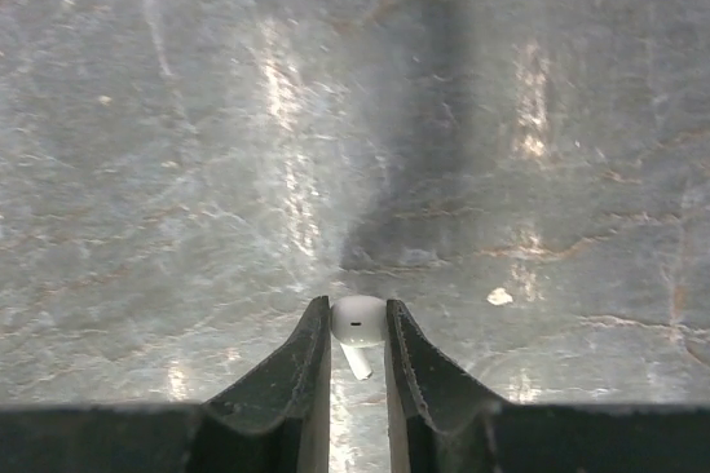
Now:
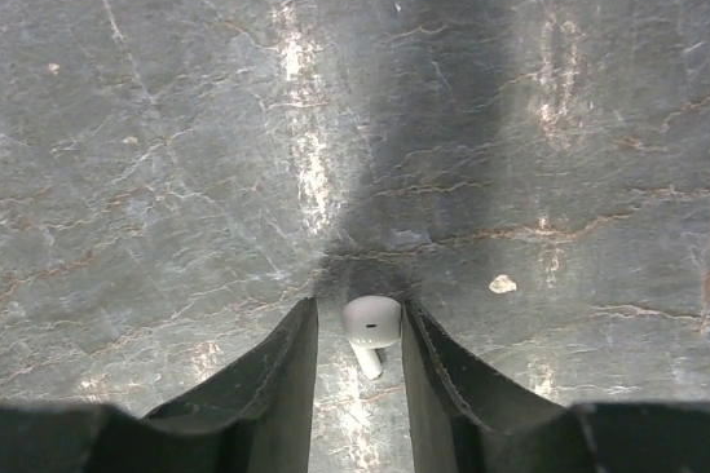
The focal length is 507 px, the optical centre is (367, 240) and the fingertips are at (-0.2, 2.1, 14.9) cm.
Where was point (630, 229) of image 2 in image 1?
[610, 249]
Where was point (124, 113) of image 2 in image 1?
[167, 140]
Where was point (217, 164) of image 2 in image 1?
[249, 187]
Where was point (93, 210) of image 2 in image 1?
[130, 226]
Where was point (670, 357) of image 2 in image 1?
[645, 362]
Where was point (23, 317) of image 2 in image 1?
[51, 326]
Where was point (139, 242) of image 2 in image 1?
[170, 256]
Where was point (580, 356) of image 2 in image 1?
[566, 361]
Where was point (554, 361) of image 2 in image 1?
[543, 366]
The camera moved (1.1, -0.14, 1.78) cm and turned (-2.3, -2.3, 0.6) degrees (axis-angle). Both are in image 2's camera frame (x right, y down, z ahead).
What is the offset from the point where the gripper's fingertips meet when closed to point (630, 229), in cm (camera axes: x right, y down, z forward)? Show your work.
Same point in image 1: (610, 249)
Lens distortion: small
With the camera's turn undone = (610, 249) rotated by (2.3, 2.3, -0.6) degrees = (636, 226)
Disparity in x = 636 - 630 = 6 px, too small to triangulate
Estimated depth ~ 12.9 cm
Right of the camera = (x - centre x) * depth / focal length = (630 - 367) * 12.9 / 507 = 6.7 cm
Down from the camera = (y - centre y) * depth / focal length = (229 - 240) * 12.9 / 507 = -0.3 cm
Offset = (right, down, depth) - fingertips = (6.7, -0.3, 12.9) - (-0.2, 2.1, 14.9) = (6.9, -2.4, -2.0) cm
Between the fingers? no
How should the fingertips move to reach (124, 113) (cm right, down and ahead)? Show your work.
Same point in image 1: (167, 140)
Lens distortion: small
With the camera's turn undone = (167, 140) rotated by (2.3, 2.3, -0.6) degrees = (187, 122)
Disparity in x = 187 - 124 = 63 px
Pixels from centre = 187 - 367 = -180 px
Depth = (focal length * move right - pixels from centre * move ahead) / disparity = (507 * 1.1 - (-180) * 1.78) / 63 = (557.7 - (-320.4)) / 63 = 878.1 / 63 = 13.9 cm
Right of the camera = (x - centre x) * depth / focal length = (124 - 367) * 13.9 / 507 = -6.7 cm
Down from the camera = (y - centre y) * depth / focal length = (113 - 240) * 13.9 / 507 = -3.5 cm
Offset = (right, down, depth) - fingertips = (-6.7, -3.5, 13.9) - (-0.2, 2.1, 14.9) = (-6.5, -5.6, -1.0) cm
Between the fingers? no
